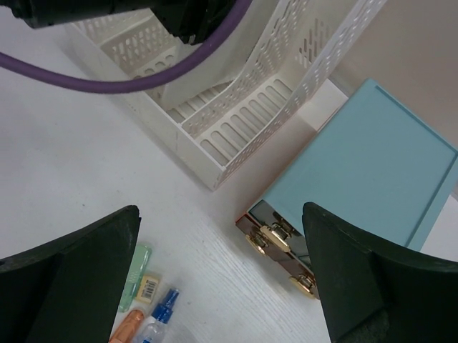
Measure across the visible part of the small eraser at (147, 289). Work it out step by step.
Actual span ≈ 3.2 cm
Edge pixels: (143, 301), (152, 276)
Span in the image = √((152 - 143)² + (301 - 276)²) = 27 px
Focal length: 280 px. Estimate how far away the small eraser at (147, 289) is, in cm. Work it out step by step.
Distance = focal length × actual span / span in the image = 280 × 3.2 / 27 = 33.2 cm
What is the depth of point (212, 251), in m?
0.400
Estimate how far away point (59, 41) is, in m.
0.473
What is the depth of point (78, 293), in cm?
9.0
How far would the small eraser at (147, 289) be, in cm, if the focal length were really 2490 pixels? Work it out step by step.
Distance = focal length × actual span / span in the image = 2490 × 3.2 / 27 = 295.1 cm
